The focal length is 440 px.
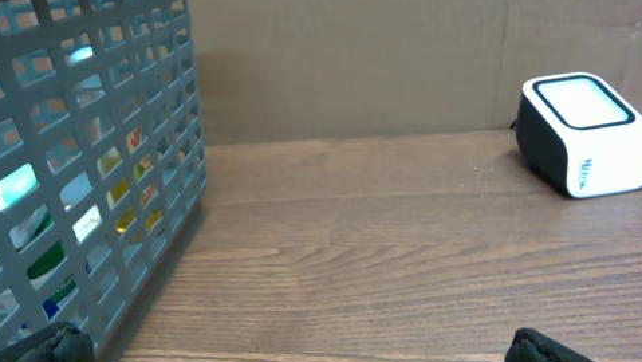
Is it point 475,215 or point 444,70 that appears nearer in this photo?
point 475,215

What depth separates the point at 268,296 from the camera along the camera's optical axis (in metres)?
0.352

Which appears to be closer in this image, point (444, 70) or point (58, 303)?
point (58, 303)

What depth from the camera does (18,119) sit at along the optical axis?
0.623 feet

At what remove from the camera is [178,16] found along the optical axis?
1.186 ft

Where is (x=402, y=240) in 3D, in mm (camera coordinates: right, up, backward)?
(74, -55, -404)

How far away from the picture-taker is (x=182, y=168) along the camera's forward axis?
38.6cm

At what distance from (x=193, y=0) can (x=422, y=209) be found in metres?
0.393

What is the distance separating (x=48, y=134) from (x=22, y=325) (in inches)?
3.69

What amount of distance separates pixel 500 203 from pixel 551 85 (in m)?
0.144

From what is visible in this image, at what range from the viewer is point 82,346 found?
0.092 m

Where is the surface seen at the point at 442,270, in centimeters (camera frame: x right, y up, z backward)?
(10.0, -7.4, -36.5)

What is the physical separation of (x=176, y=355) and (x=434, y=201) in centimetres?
28.9

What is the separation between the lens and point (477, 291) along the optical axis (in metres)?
0.340

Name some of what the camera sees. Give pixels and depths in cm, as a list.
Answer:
- basket wall [26,207]: 19.7 cm

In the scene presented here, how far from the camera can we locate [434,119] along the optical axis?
0.613 m

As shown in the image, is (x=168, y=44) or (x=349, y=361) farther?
(x=168, y=44)

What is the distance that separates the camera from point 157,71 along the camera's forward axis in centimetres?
32.6
